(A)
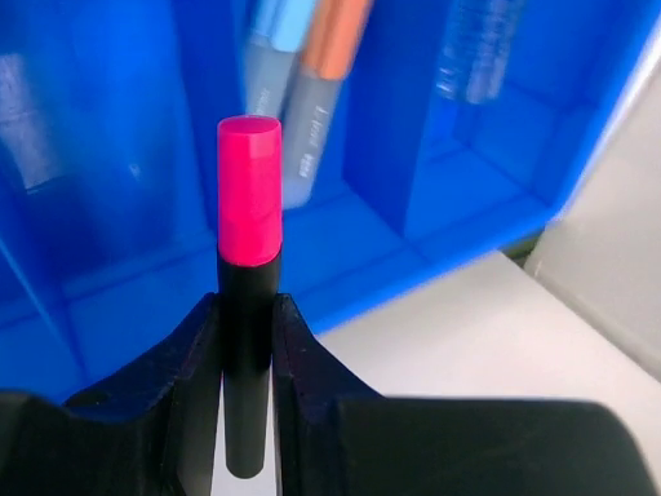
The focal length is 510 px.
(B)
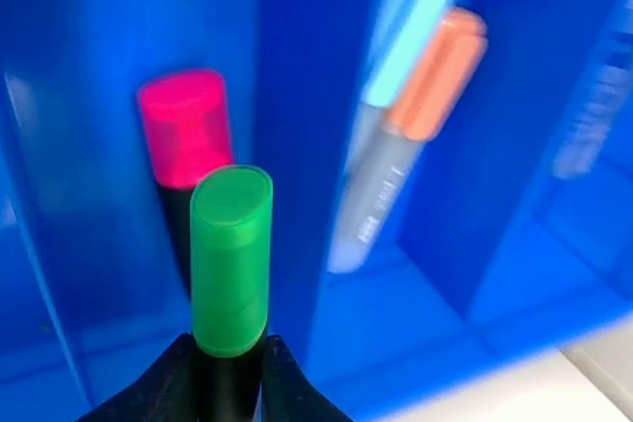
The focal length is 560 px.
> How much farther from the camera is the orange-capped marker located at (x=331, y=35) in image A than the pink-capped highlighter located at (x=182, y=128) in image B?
34 mm
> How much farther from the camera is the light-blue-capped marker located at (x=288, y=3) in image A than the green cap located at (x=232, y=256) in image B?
82 mm
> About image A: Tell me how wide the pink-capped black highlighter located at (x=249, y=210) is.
Around 15 mm
